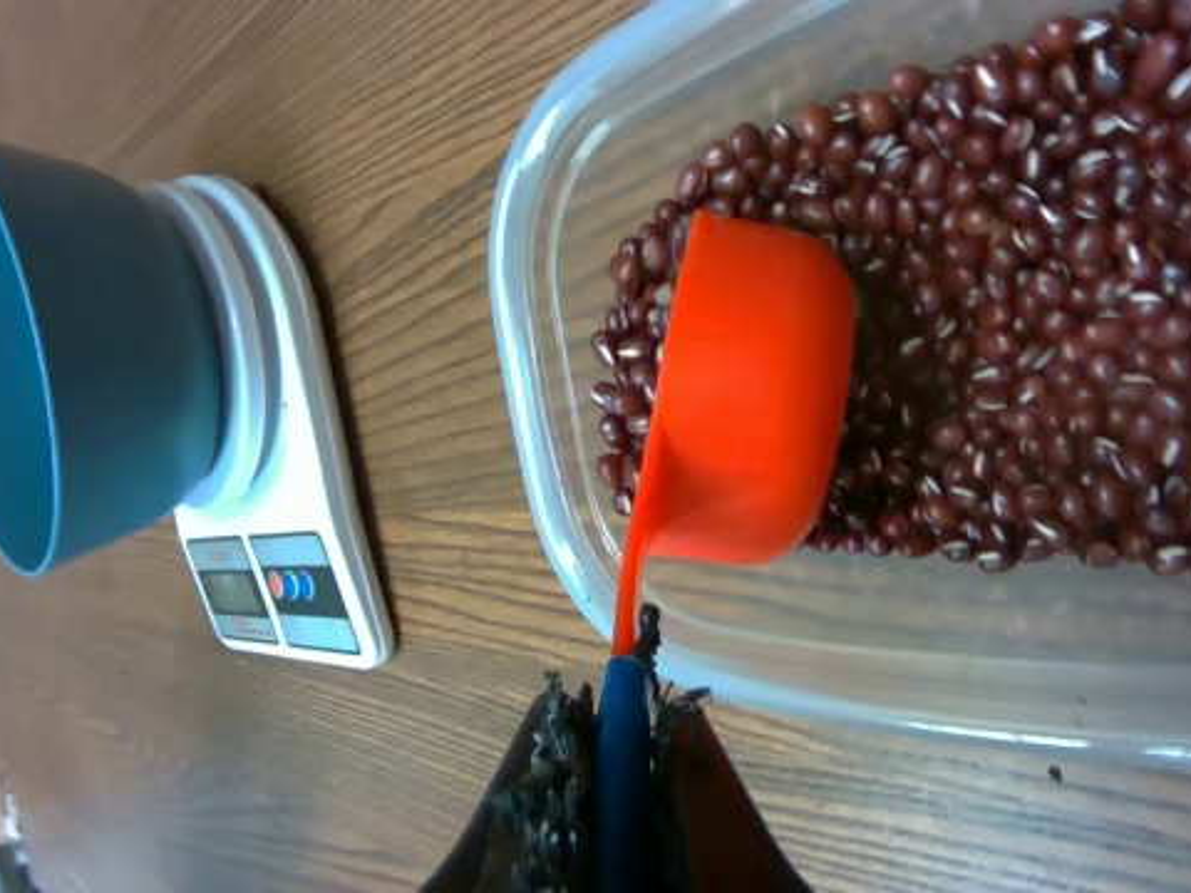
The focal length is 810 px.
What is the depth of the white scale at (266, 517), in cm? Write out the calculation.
Actual size ~ 21.4 cm
Opposite edges: (191, 178), (302, 659)
Apparent size = sqrt((302 - 191)**2 + (659 - 178)**2) = 494 px
Distance = focal length * actual size / apparent size = 810 * 21.4 / 494 = 35.1 cm
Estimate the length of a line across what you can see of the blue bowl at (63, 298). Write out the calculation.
Actual size ~ 13.7 cm
Opposite edges: (27, 151), (116, 536)
Apparent size = sqrt((116 - 27)**2 + (536 - 151)**2) = 395 px
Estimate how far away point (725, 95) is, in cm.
14.1
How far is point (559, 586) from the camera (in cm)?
27.0
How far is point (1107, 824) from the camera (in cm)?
17.3
